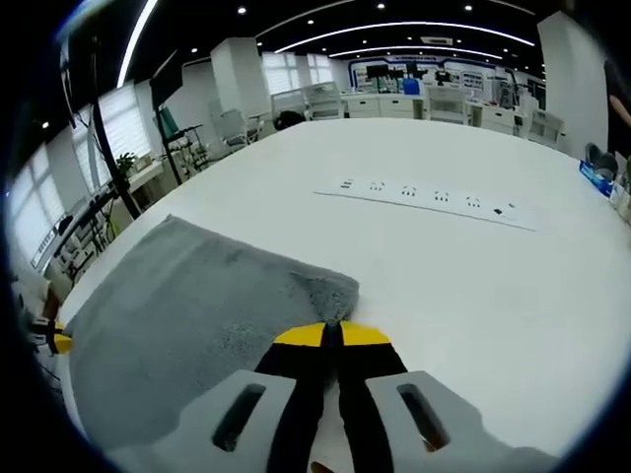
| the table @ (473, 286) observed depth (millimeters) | 127 |
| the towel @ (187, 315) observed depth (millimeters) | 136 |
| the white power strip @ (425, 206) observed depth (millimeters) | 216 |
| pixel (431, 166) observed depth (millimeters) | 299 |
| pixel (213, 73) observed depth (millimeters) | 3255 |
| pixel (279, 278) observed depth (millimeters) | 156 |
